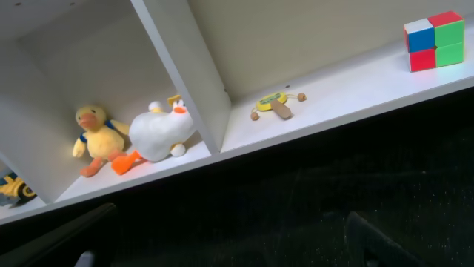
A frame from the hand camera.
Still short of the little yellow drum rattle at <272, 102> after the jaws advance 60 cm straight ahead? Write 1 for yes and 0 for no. 0
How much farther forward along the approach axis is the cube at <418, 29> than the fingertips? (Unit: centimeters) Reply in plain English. In the pointing direction, the distance still to close between the jaws and the cube at <418, 29> is 23.8 cm.
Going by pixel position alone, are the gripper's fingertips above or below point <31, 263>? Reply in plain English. The gripper's fingertips appear above point <31, 263> in the picture.
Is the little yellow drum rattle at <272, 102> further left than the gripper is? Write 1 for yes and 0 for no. 0
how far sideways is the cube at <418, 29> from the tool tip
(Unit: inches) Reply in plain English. The lateral move that lines the hand up with the cube at <418, 29> is 8.3 in to the right.
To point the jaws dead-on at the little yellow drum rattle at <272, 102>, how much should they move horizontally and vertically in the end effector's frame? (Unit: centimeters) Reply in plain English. To line the gripper up with the little yellow drum rattle at <272, 102> in its own frame, it should move 5.0 cm to the right and 5.9 cm down.
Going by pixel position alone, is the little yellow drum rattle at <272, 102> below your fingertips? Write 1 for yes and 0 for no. 0.
